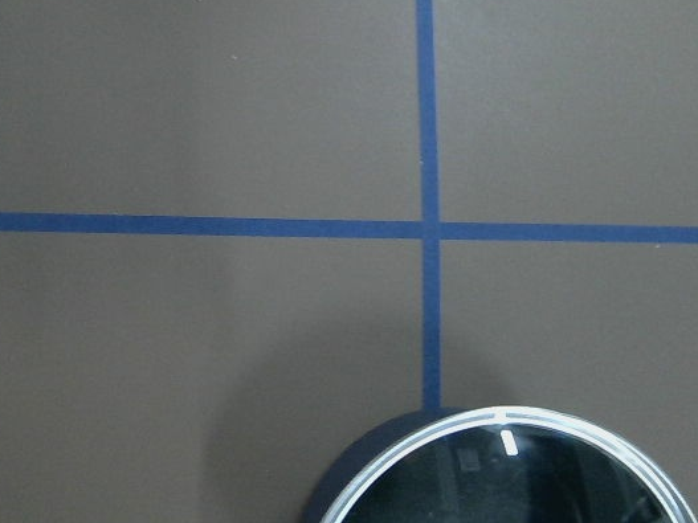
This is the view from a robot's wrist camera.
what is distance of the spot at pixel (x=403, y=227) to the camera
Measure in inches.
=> Somewhere near 13.7in.
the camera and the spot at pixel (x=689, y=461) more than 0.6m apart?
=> Nope.
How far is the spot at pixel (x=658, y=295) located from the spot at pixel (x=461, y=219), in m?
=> I'd say 0.124m.
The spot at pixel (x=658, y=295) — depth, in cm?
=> 36.5cm, roughly.
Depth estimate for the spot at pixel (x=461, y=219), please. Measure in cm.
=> Estimated at 35.4cm.
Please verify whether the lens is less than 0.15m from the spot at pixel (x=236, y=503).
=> Nope.
